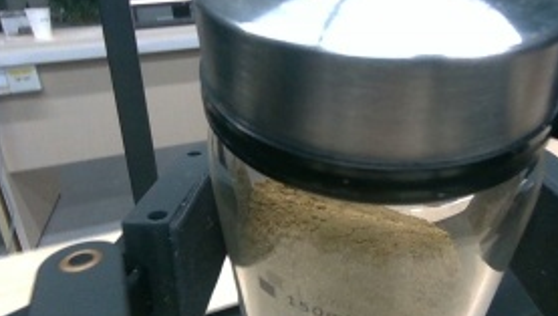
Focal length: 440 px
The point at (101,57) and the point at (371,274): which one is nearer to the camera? point at (371,274)
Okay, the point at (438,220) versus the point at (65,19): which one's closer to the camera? point at (438,220)
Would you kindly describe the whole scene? A clear container with a brushed metal lid and a black ring beneath it fills much of the view, holding a brownish powder. Black mechanical parts sit on either side of it. In the background there is a pale counter or desk, with a white cup at the upper left.
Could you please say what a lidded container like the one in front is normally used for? Storing dry foods or powders
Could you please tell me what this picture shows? It shows a close-up of a clear jar with a shiny metal lid, partly filled with a tan-brown powder, next to black gripper parts.
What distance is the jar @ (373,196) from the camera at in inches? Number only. 2.3
